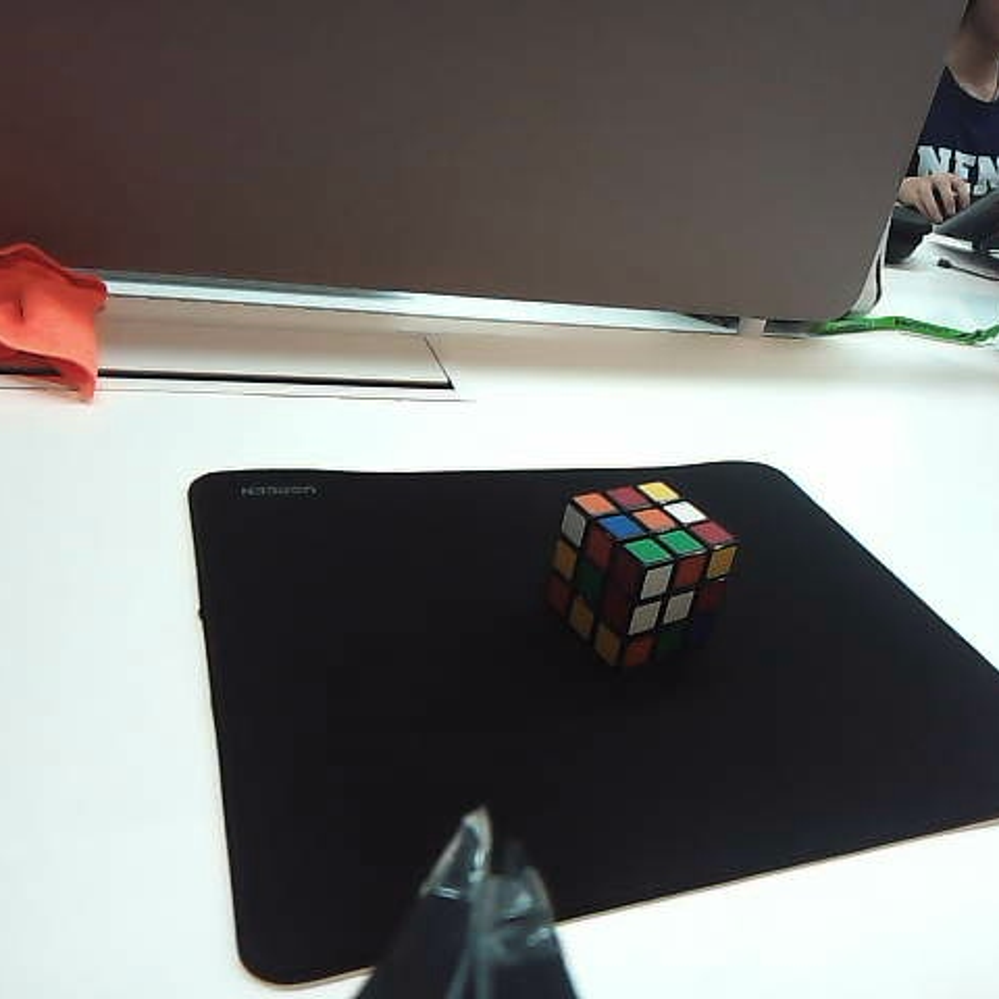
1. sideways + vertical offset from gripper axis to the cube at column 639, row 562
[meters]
right: 0.032 m, down: 0.131 m
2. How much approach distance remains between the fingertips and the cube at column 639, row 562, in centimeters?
26.4 cm
